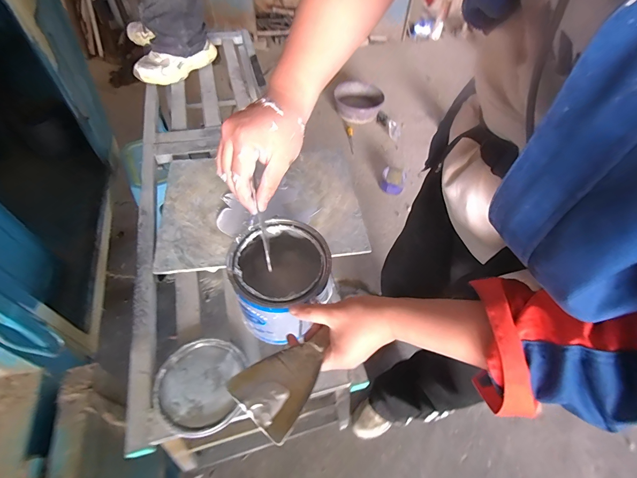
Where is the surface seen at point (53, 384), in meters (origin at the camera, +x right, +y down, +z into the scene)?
(-0.398, 0.218, 0.474)

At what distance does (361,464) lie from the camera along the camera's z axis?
3.460 feet

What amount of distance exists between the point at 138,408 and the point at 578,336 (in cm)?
56.5

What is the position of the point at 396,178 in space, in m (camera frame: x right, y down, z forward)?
(0.427, -0.330, 1.731)

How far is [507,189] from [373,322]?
7.94 inches

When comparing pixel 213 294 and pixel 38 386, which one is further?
pixel 213 294

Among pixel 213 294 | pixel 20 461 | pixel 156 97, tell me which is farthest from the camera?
pixel 213 294

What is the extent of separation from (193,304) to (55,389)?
222mm

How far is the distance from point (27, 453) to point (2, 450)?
0.030m

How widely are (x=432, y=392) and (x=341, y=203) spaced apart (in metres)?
0.471

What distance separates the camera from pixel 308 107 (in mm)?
362

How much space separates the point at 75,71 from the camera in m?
0.975

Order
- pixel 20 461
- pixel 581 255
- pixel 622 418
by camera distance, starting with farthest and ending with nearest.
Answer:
pixel 20 461, pixel 622 418, pixel 581 255

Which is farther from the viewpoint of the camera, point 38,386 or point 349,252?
point 349,252

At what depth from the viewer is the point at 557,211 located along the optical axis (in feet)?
0.644

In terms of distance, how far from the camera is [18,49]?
101.8cm

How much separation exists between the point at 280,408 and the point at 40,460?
355 mm

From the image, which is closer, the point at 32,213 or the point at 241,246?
the point at 241,246

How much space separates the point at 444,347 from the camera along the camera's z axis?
1.087ft

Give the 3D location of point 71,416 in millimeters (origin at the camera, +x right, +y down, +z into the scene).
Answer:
(-353, 253, 452)

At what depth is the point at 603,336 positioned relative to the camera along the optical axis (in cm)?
24.7

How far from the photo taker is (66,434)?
0.436 metres

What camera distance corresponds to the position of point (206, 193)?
2.427 feet
